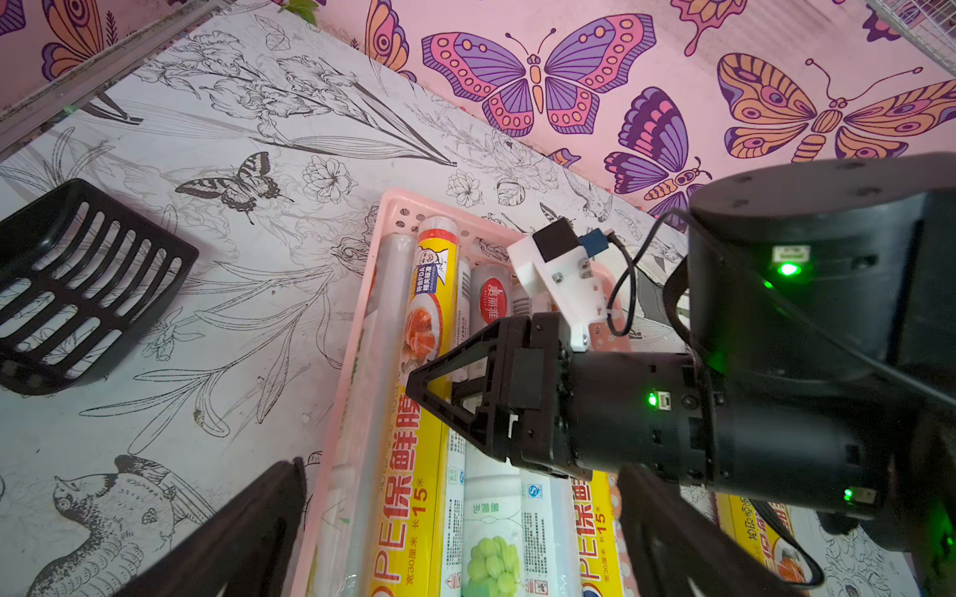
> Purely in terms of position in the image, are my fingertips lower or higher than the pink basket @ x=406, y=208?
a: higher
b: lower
b: lower
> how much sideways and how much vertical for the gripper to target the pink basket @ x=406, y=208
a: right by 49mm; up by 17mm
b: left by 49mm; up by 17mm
b: left by 49mm; up by 17mm
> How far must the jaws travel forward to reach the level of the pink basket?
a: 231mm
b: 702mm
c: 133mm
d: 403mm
a: 231mm
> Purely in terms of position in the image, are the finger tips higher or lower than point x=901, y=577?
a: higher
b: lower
a: higher
